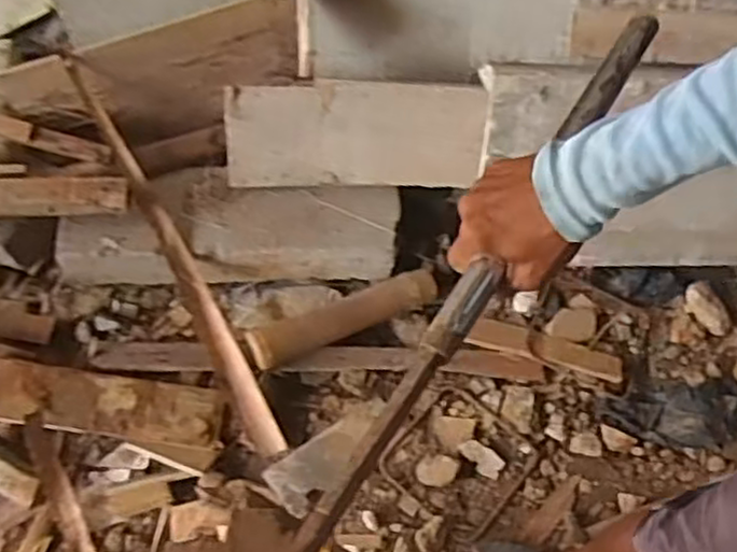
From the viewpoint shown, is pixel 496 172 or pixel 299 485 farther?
pixel 299 485

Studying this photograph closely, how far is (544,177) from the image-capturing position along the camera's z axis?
1.710ft

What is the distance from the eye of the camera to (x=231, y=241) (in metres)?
1.42

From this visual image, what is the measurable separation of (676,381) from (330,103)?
0.79 meters

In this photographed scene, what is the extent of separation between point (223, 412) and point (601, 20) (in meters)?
0.90

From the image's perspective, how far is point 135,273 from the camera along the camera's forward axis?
143.3 centimetres

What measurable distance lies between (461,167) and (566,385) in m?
0.43

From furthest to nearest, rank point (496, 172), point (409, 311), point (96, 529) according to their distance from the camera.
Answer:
1. point (409, 311)
2. point (96, 529)
3. point (496, 172)

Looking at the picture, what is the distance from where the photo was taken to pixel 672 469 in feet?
4.30

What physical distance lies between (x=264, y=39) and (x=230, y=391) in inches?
24.71

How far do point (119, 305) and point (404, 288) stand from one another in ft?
1.71

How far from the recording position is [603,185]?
19.63 inches

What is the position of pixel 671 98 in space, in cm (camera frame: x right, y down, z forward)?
(18.6, -10.9, 48.1)

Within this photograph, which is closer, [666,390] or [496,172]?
[496,172]

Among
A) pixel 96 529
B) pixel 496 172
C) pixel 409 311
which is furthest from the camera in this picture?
pixel 409 311

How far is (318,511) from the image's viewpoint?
1.558 ft

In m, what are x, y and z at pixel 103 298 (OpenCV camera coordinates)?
(-0.477, 0.044, 1.472)

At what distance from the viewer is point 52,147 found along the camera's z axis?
1.41 metres

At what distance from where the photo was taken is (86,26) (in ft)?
4.73

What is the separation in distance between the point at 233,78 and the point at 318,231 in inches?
12.77

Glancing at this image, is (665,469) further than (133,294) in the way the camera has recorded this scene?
No

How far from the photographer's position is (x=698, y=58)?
1321 mm

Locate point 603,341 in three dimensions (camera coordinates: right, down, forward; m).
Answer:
(0.444, 0.123, 1.447)
